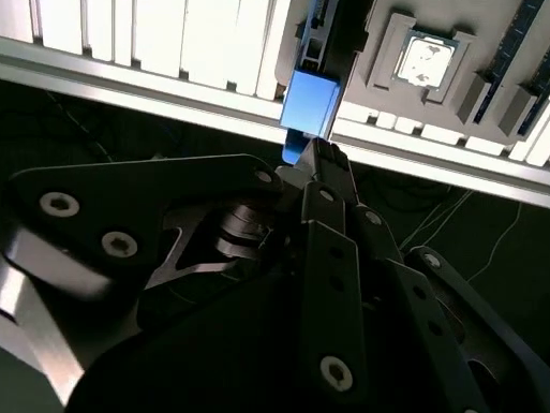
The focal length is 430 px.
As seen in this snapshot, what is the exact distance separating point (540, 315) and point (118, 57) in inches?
70.47

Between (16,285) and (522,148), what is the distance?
1.245 feet

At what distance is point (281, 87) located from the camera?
34.7 centimetres

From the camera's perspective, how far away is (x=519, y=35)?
0.27 m

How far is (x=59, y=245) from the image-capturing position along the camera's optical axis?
0.07m

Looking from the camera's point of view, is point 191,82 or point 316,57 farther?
point 191,82

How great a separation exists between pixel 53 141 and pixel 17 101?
148mm

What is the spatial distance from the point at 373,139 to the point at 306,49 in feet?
0.66

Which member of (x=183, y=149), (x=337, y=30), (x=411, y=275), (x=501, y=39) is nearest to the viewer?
(x=411, y=275)

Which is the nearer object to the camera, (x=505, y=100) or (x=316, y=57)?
(x=316, y=57)

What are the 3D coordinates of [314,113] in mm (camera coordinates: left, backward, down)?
(-18, -186, -41)

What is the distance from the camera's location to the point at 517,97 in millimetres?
311

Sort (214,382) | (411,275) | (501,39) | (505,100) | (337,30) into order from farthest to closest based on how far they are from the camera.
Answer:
(505,100), (501,39), (337,30), (411,275), (214,382)

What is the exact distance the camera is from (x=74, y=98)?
1.26 m

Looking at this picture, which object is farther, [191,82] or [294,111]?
[191,82]

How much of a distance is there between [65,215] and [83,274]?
0.01 metres

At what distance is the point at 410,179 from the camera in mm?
1315

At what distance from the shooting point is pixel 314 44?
0.568 feet

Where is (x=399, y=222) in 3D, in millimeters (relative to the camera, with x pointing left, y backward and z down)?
(-417, -1409, 54)

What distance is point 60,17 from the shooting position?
1.080 ft

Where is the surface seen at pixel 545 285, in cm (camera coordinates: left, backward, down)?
(-98.7, -150.8, 29.0)

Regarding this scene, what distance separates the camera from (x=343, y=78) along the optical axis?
18.0cm

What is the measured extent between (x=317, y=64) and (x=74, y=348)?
0.15 m
